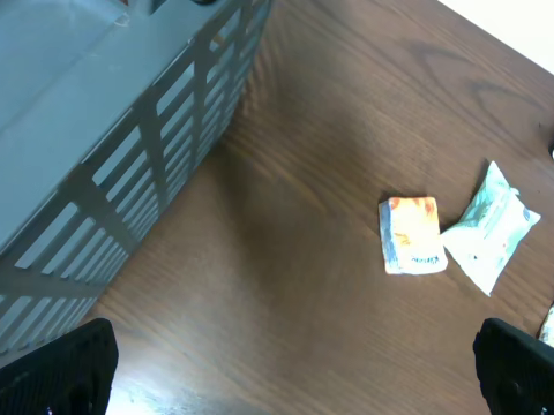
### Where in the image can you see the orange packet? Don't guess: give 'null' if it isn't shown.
x=412, y=234

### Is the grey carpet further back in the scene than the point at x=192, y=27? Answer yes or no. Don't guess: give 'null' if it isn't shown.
null

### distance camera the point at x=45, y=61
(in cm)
34.8

